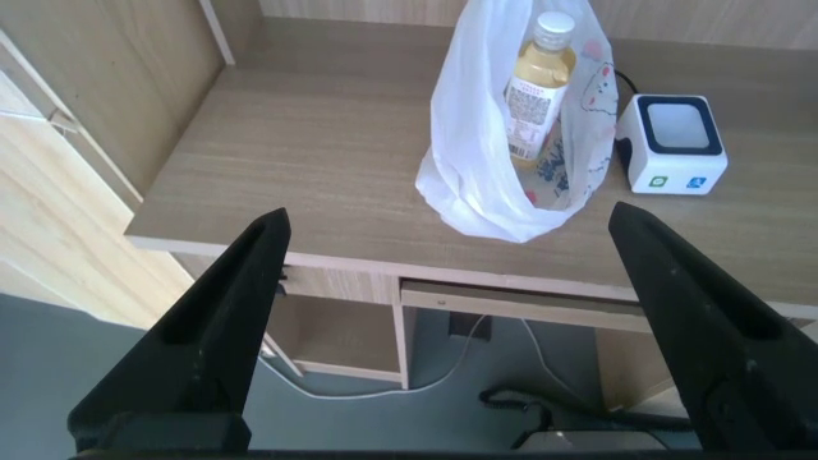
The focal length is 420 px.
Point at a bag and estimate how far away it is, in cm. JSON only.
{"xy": [495, 205], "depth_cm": 39.5}
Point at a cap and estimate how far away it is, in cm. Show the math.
Pixel: (555, 23)
Endpoints: (537, 26), (570, 34)
Apparent size = √((570 - 537)² + (34 - 26)²) = 34 px
Physical size ≈ 3.3 cm
Distance = focal length · physical size / apparent size = 420 · 3.3 / 34 = 40.8 cm
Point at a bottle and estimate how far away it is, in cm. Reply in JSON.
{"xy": [538, 84], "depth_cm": 43.0}
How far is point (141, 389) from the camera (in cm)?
7.1
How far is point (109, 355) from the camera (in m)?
1.145
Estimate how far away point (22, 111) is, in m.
0.412
